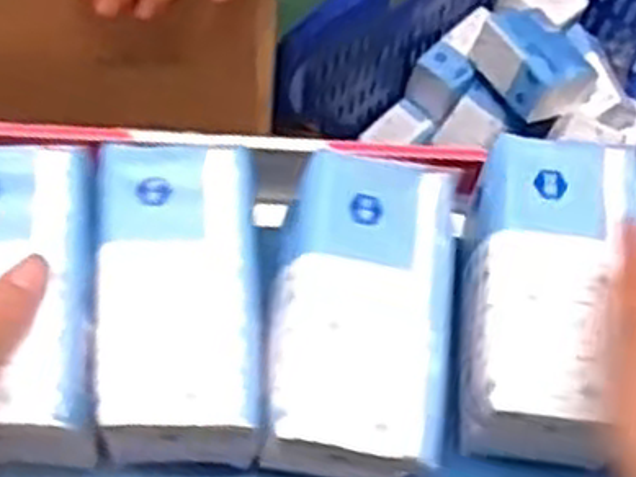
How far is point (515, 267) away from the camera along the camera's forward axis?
0.47 metres

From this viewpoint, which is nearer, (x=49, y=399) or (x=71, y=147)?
(x=49, y=399)

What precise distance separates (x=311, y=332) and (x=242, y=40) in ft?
0.69

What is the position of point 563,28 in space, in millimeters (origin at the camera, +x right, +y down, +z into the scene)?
(280, -241, 1319)

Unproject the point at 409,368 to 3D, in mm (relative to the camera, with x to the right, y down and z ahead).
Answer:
(35, 50, 446)

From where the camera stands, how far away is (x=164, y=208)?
17.97 inches

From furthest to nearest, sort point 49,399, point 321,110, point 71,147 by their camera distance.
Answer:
1. point 321,110
2. point 71,147
3. point 49,399

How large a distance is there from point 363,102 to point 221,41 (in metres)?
0.79

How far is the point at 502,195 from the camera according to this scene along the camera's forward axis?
47.4cm

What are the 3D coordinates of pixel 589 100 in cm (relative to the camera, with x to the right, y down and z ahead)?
(30.4, -15.6, 129.9)

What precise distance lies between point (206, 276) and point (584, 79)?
0.93 metres

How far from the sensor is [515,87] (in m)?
1.27

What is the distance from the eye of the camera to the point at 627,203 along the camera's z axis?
0.47m

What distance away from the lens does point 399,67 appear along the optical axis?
4.452 feet

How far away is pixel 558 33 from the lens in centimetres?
128.9

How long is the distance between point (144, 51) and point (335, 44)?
64.8 centimetres

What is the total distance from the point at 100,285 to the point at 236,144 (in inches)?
3.27

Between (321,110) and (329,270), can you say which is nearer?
(329,270)

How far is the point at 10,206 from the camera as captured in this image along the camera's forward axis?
1.482ft

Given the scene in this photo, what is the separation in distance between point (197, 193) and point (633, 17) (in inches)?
39.03

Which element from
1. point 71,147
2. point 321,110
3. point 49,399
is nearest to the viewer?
point 49,399

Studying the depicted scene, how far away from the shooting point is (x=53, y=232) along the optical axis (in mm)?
451

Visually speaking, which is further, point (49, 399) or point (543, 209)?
point (543, 209)
